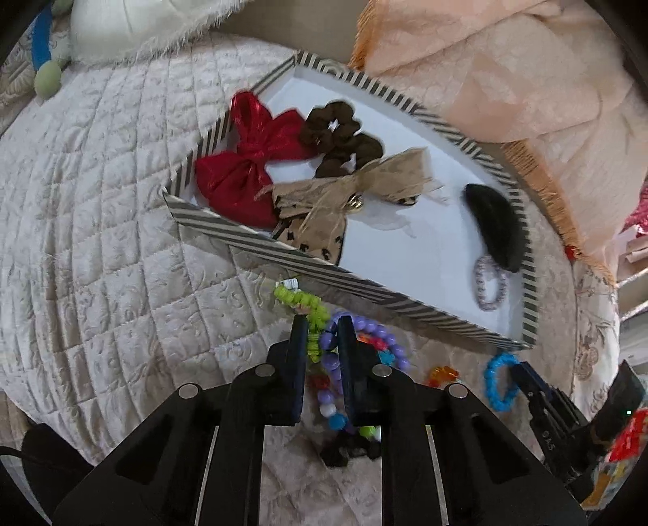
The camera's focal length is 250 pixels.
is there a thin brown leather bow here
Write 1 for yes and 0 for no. 0
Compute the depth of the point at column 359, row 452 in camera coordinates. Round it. 11 cm
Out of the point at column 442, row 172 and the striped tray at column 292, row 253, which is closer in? the striped tray at column 292, row 253
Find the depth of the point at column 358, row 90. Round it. 23 cm
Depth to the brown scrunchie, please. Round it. 16 cm
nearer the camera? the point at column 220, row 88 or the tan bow the tan bow
